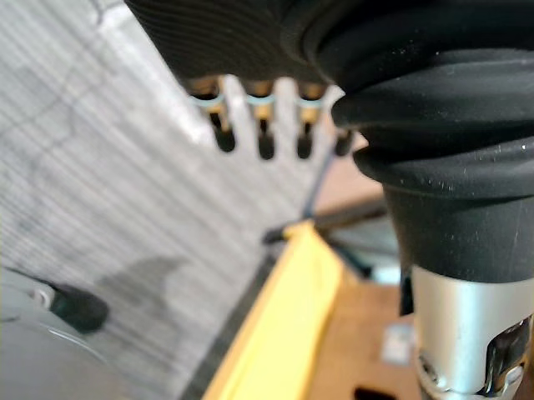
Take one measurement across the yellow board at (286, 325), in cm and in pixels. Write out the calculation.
Real size ~ 15.9 cm
Edges: (252, 308), (320, 342)
Size in the image = sqrt((320 - 252)**2 + (342 - 308)**2) = 76 px
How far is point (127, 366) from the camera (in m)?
0.481
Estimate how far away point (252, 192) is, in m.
0.783
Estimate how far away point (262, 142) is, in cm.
17.0
